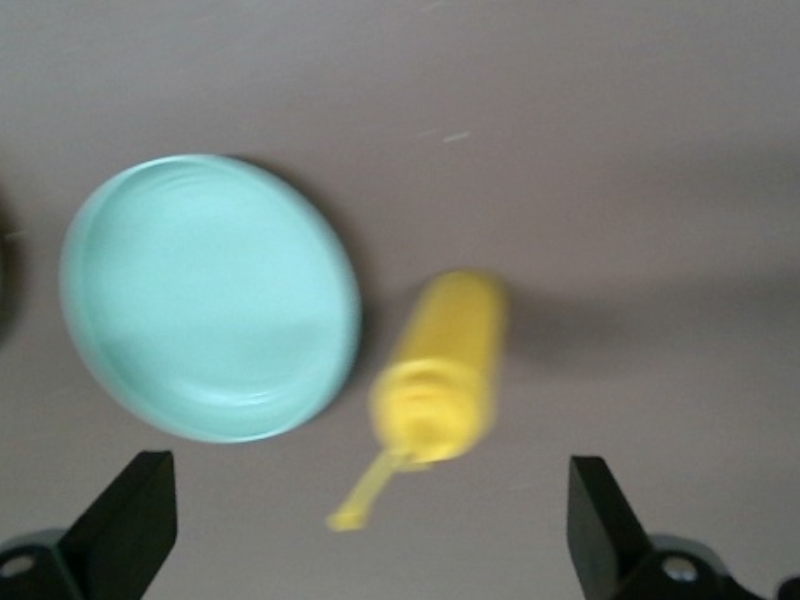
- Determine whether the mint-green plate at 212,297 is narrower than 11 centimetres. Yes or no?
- no
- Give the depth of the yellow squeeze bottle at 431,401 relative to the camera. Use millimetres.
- 284 millimetres
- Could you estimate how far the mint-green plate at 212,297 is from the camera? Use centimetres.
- 45.6 centimetres
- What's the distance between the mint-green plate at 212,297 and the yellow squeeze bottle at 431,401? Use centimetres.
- 22.8 centimetres
